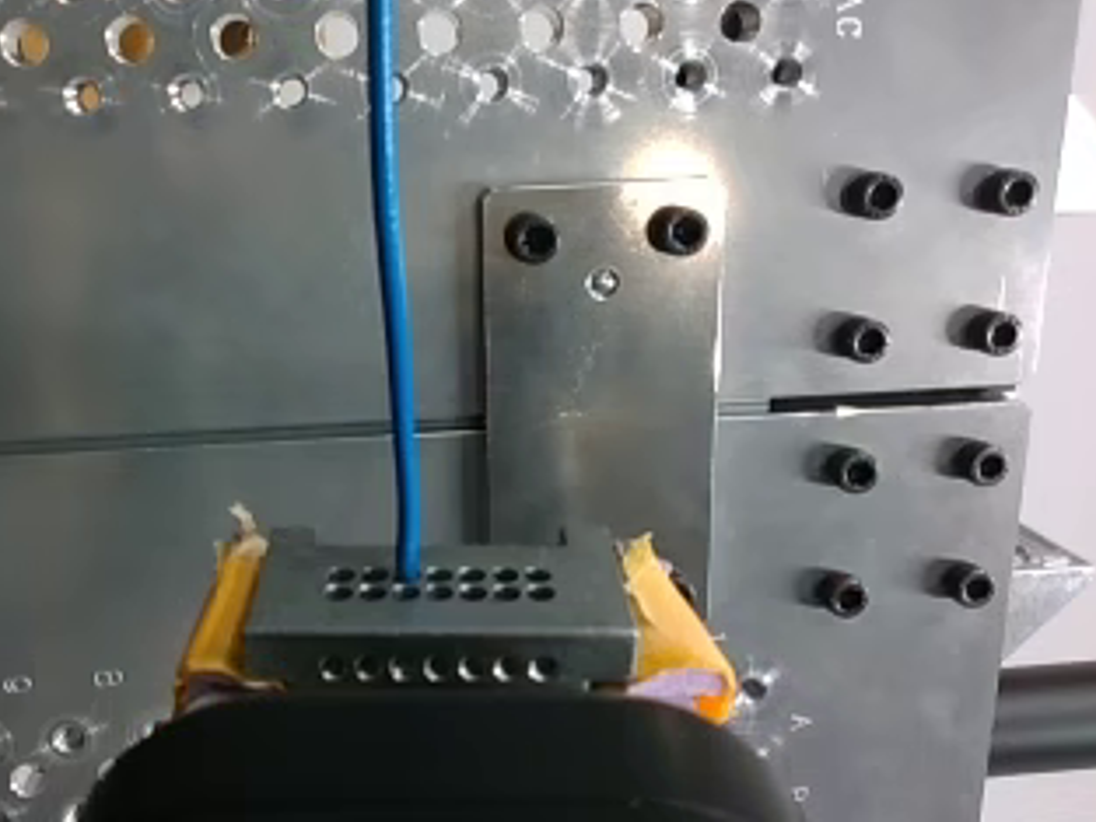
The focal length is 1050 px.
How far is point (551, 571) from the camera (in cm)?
11.9
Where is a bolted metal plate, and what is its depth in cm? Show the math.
Position in the image: (870, 711)
Endpoints: (714, 600), (1004, 615)
Span in the image = sqrt((1004 - 714)^2 + (615 - 600)^2) = 290 px
Physical span ≈ 7.1 cm
Depth = focal length * physical span / span in the image = 1050 * 7.1 / 290 = 25.7 cm
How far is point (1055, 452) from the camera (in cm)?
27.8
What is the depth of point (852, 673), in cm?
25.3
